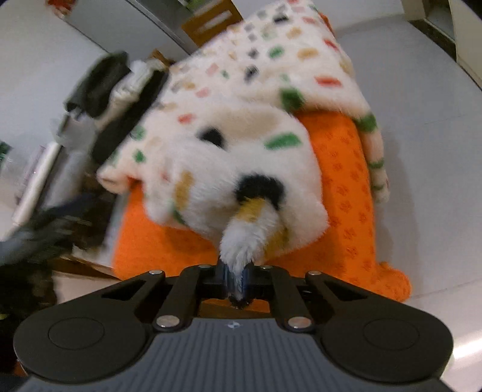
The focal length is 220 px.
Which is nearest the camera out of the orange mat at <340, 193> and the surface at <336, 53>?
=> the orange mat at <340, 193>
Which is closer: the surface at <411, 135>, the surface at <406, 283>?
=> the surface at <406, 283>
Is it the surface at <378, 45> or the surface at <123, 239> that's closer to the camera?
=> the surface at <123, 239>
Could you tell me how far apart the orange mat at <340, 193> and the surface at <378, 45> really are (mm)?
=> 1850 millimetres
Let me know whether the surface at <270, 14> is farther from the camera than 260 millimetres. Write 1 for yes and 0 for no.
=> 1
depth of the surface at <51, 145>
Measure in mm.
=> 452 millimetres
